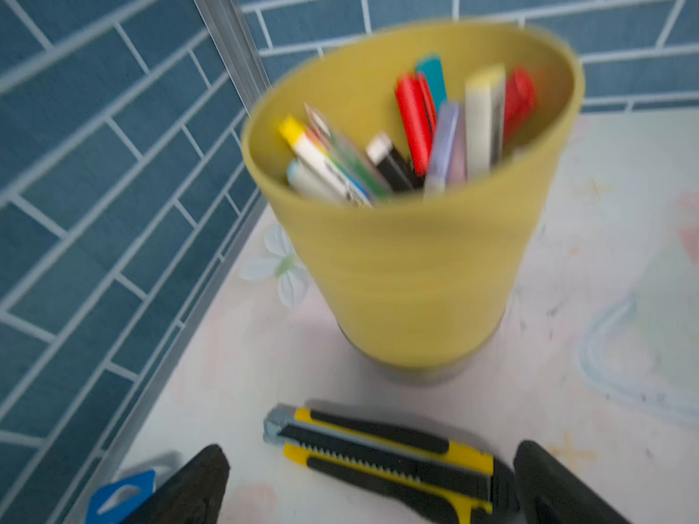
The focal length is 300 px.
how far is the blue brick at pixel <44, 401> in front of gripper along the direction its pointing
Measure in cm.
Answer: 10.2
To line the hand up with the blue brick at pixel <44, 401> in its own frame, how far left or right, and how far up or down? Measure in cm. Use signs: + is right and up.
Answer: (-25.2, -9.6)
